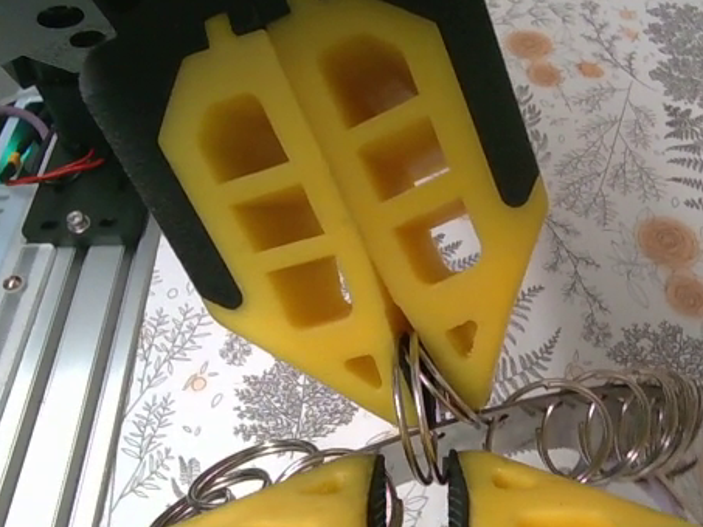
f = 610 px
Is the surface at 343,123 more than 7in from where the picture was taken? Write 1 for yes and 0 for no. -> 0
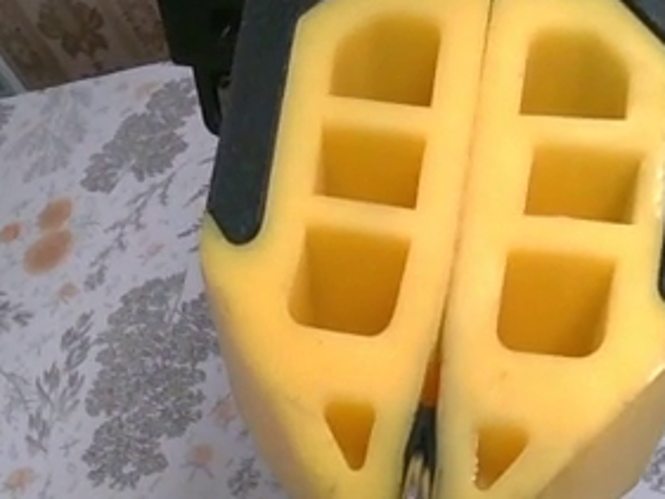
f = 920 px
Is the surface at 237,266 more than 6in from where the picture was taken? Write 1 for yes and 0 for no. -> 0
